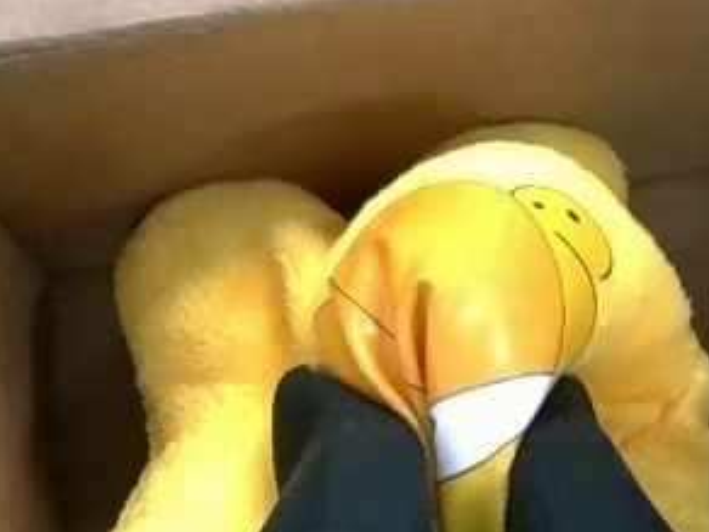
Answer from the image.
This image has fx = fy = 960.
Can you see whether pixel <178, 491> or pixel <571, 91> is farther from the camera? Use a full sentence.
Of the two, pixel <178, 491> and pixel <571, 91>, the farther is pixel <571, 91>.
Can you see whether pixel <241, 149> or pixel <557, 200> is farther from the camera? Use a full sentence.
Of the two, pixel <241, 149> and pixel <557, 200>, the farther is pixel <241, 149>.
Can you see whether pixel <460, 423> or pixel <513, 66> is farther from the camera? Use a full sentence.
Of the two, pixel <460, 423> and pixel <513, 66>, the farther is pixel <513, 66>.
